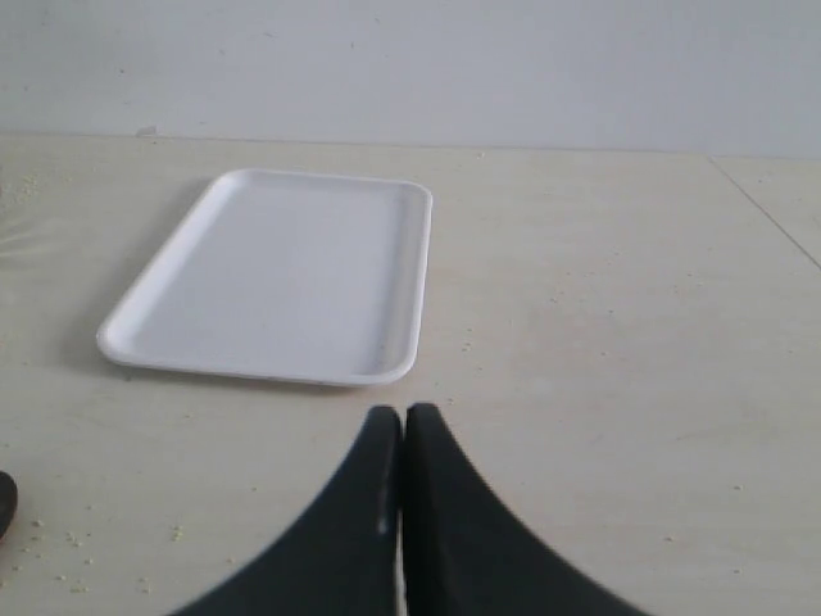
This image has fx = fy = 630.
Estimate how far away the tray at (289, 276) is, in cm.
45.1
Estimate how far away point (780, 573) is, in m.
0.293
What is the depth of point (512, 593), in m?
0.063
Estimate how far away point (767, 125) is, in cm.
67.5
